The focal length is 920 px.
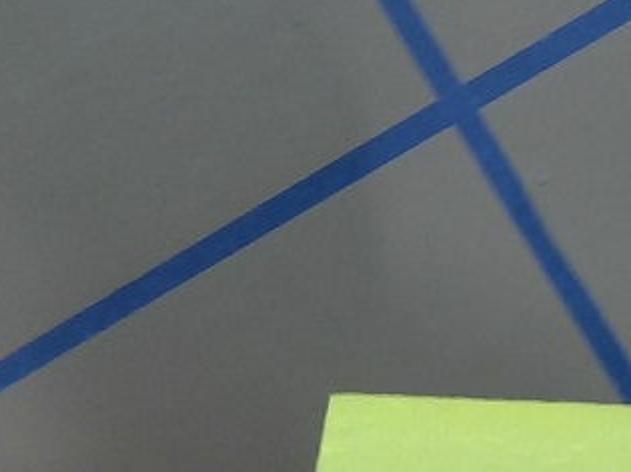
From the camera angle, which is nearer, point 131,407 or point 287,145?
point 287,145

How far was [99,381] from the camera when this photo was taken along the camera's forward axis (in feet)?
1.129

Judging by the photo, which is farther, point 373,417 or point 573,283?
point 573,283

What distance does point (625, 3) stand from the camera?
0.293 meters

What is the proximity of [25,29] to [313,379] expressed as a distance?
157 millimetres

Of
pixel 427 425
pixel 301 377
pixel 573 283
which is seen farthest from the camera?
pixel 301 377

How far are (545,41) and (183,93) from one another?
12.5 centimetres

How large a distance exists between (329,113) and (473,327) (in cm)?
8.9

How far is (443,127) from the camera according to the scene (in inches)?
12.21

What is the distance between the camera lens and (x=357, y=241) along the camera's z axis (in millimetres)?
321

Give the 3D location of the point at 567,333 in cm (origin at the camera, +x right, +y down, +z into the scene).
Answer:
(8.7, 3.4, 31.6)

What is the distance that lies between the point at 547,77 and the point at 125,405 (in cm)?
18.8

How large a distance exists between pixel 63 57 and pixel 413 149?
124mm

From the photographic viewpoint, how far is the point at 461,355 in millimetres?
323

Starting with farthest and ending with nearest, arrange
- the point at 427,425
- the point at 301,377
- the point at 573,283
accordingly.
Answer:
the point at 301,377 → the point at 573,283 → the point at 427,425

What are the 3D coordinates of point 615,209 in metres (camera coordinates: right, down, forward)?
(0.102, -0.009, 0.306)

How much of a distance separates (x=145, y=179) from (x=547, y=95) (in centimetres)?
14.2

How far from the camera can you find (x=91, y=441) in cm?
34.9

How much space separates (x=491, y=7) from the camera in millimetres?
301

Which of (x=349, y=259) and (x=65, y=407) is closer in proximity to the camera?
(x=349, y=259)

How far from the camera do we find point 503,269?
0.316 meters

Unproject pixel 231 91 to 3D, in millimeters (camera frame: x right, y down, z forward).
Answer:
(-29, -50, 319)

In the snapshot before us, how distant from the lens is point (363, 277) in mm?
323
